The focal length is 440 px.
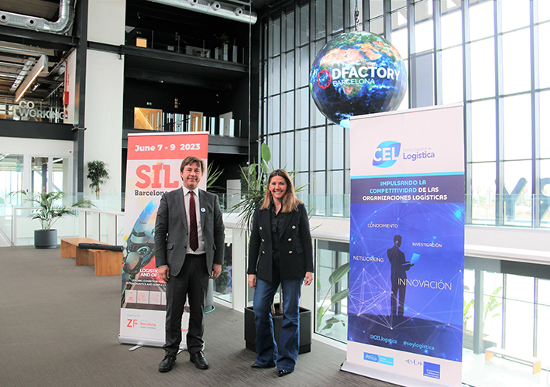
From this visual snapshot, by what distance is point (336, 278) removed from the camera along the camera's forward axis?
11.9 ft

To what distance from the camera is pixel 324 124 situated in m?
15.6

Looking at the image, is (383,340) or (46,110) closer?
(383,340)

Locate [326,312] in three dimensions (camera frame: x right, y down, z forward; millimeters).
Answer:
(436, 1007, 3725)

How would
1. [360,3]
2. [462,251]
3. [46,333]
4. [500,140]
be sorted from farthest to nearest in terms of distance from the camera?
[360,3] → [500,140] → [46,333] → [462,251]

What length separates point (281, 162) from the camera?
17219 mm

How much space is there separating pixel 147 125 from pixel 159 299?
15268 mm

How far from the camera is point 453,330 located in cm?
266

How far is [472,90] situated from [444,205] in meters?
9.88

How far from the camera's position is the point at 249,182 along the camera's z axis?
388 centimetres

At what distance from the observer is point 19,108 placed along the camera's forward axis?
1520cm

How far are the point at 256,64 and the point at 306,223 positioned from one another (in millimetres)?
16460

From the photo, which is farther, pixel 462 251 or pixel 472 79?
pixel 472 79

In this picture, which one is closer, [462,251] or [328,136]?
[462,251]

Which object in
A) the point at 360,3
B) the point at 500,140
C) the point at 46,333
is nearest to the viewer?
the point at 46,333

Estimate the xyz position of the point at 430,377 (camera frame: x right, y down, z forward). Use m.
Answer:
(0.96, 1.14, 2.73)

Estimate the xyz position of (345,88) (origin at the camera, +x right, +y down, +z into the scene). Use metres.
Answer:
(0.48, -0.71, 2.99)

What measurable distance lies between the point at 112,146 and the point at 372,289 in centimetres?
1472

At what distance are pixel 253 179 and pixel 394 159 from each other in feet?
4.49

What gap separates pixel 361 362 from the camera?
302 centimetres

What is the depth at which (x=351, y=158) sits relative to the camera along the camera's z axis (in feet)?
10.5

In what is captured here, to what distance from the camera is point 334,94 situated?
304 centimetres

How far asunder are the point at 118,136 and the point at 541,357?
51.8 feet
